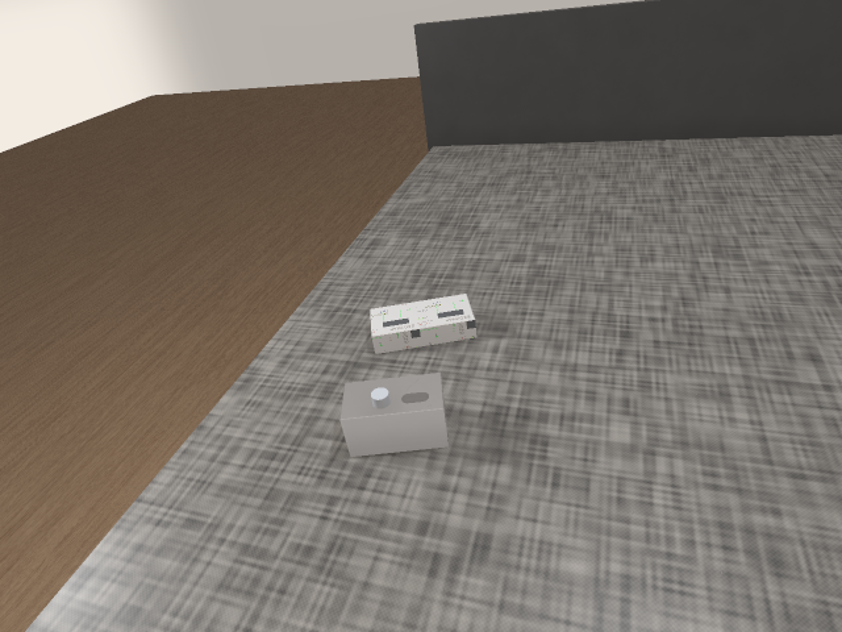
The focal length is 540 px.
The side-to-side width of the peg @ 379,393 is 0.014 meters.
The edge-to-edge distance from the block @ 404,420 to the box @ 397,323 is 0.087 meters.
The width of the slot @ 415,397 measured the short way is 0.011 meters.
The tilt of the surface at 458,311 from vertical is 90°.
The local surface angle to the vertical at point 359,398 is 90°.
